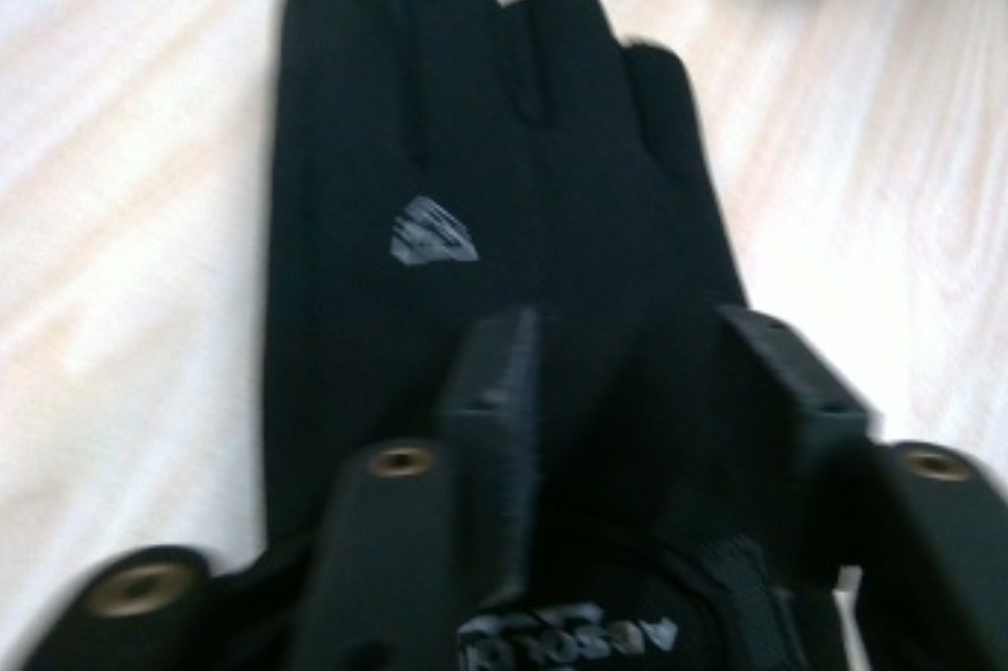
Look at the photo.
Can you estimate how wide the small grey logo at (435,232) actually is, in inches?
0.6 in
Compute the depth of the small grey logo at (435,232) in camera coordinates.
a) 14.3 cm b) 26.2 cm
a
